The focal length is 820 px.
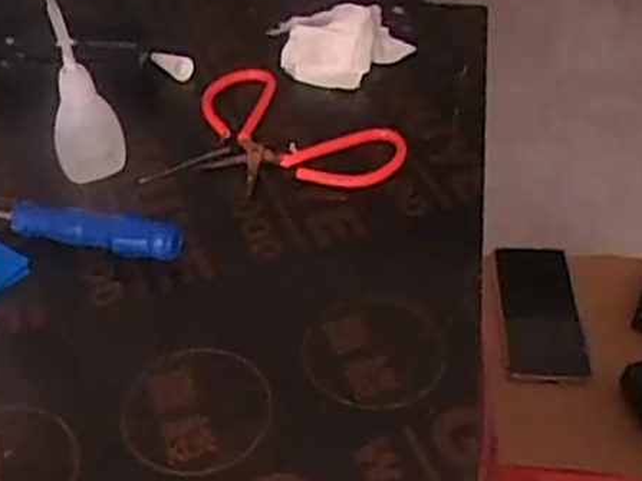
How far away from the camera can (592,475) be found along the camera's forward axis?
69.3cm

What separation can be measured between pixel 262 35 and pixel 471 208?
207mm

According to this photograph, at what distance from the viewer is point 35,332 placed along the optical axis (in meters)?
0.373

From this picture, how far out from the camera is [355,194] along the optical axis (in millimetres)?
438

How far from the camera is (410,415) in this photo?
1.111 feet

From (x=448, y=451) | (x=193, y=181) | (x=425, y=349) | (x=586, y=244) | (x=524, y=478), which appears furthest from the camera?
(x=586, y=244)

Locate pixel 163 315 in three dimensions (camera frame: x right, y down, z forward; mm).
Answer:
(-74, 35, 381)

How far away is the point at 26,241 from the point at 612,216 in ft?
4.238

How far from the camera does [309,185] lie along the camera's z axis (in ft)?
1.451

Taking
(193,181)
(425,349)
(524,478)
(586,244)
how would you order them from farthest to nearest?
1. (586,244)
2. (524,478)
3. (193,181)
4. (425,349)

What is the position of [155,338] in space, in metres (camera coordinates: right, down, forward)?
(-0.075, 0.044, 0.370)

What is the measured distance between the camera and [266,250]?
412mm

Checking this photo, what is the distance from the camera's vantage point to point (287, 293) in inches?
15.23

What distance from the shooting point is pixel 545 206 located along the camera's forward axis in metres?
1.486

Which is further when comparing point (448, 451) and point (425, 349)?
point (425, 349)

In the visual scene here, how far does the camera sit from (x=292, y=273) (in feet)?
1.308

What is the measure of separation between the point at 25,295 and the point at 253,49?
0.787 feet

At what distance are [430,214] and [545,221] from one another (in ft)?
3.657

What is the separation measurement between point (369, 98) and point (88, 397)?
0.250 m

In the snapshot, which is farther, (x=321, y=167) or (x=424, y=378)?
(x=321, y=167)

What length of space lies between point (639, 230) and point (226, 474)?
1.351m

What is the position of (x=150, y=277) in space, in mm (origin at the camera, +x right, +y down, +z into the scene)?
(-84, 18, 398)

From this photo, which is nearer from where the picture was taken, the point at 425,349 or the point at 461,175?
the point at 425,349
